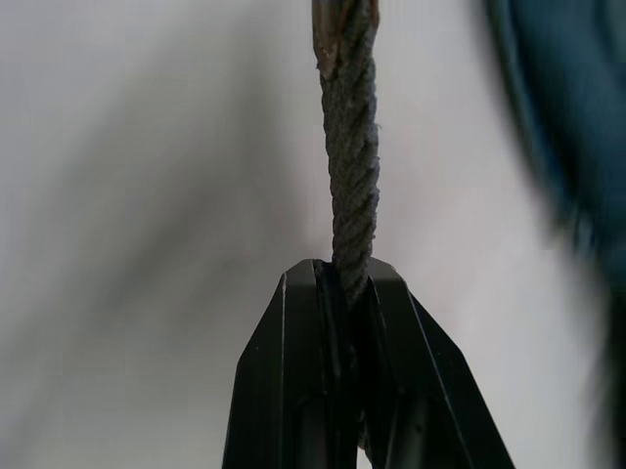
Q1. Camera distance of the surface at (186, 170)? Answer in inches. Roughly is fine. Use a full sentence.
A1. The surface at (186, 170) has a depth from the camera of 5 in.

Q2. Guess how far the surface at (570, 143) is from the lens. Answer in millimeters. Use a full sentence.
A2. From the lens, the surface at (570, 143) is about 135 mm away.

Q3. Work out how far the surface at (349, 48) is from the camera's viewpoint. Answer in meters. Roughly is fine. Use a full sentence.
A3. From the viewpoint of this photo, the surface at (349, 48) is 0.06 m away.

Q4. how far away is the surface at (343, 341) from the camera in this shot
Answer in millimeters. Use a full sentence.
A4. The surface at (343, 341) lies at roughly 64 mm from the camera.

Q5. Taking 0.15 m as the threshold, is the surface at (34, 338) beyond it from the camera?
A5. no

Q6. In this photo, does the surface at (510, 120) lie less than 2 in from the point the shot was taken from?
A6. no

